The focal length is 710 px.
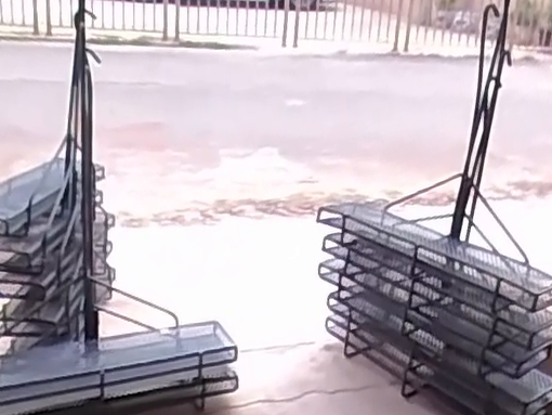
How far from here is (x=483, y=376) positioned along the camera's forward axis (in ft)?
5.276

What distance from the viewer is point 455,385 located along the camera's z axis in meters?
1.697

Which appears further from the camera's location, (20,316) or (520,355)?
(20,316)

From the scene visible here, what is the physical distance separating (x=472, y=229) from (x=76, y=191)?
43.30 inches

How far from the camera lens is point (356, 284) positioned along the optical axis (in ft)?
6.320

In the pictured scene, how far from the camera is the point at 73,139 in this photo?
193.3cm

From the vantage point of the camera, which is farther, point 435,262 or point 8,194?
point 8,194

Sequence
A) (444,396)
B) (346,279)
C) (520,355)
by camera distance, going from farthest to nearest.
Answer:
(346,279) → (444,396) → (520,355)

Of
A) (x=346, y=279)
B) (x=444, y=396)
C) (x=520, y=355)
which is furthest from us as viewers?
(x=346, y=279)

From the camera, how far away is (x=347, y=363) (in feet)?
6.348

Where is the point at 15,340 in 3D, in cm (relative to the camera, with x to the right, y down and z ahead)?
(-62.4, 32.0, 174.6)

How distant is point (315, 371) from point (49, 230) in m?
0.777

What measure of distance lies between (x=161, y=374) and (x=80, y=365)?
0.177 metres

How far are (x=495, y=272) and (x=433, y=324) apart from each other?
0.231 meters

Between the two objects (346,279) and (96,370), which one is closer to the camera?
(96,370)

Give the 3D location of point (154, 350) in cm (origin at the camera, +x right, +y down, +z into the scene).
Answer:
(-27.8, 32.7, 164.5)

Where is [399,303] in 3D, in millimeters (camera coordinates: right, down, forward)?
(344, 267, 1956)

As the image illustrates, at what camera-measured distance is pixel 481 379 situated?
161.1 cm

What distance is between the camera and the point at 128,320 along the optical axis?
1.768 m

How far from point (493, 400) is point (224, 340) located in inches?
24.88

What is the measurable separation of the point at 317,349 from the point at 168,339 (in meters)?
0.489

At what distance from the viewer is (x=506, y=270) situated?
5.208 feet

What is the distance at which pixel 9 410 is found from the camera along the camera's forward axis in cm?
149.1
